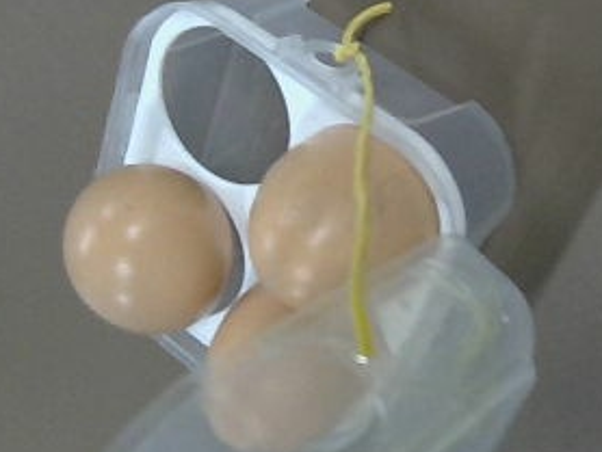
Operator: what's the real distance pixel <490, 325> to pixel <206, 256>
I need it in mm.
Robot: 96 mm
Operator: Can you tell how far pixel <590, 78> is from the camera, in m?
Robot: 0.225 m
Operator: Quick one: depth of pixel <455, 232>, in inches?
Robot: 8.8 in
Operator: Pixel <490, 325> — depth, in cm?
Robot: 18.3 cm
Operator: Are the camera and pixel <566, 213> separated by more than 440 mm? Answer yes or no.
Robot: no
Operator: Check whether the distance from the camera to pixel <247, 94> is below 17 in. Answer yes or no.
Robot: yes
